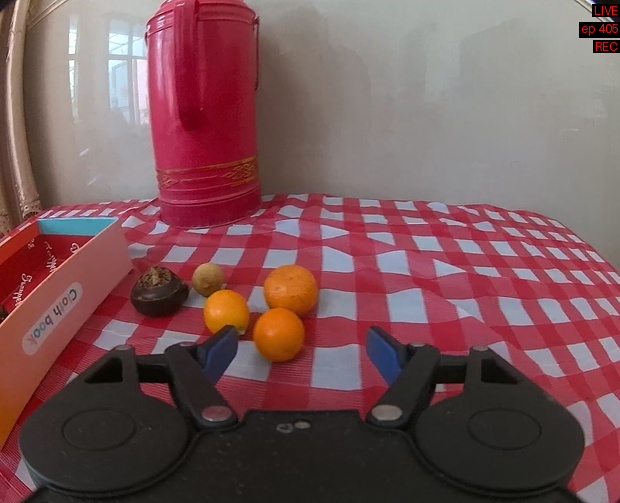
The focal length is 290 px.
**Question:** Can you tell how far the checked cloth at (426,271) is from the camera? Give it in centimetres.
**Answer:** 25.2 cm

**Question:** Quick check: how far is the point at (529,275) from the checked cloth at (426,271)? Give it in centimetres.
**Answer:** 13.9 cm

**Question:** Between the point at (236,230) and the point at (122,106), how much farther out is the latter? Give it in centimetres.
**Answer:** 7.6 cm

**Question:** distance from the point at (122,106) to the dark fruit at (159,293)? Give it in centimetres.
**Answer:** 44.3 cm

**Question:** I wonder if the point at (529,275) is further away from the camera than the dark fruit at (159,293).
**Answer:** yes

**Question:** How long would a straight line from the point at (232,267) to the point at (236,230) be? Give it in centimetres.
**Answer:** 7.3 cm

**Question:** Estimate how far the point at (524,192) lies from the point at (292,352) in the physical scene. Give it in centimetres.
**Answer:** 52.5 cm

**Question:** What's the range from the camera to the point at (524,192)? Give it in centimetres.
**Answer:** 41.5 cm

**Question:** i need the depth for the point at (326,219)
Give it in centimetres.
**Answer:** 35.6 cm

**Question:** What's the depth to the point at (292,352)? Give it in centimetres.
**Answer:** 16.6 cm

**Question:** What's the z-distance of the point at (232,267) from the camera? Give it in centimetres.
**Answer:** 27.0 cm

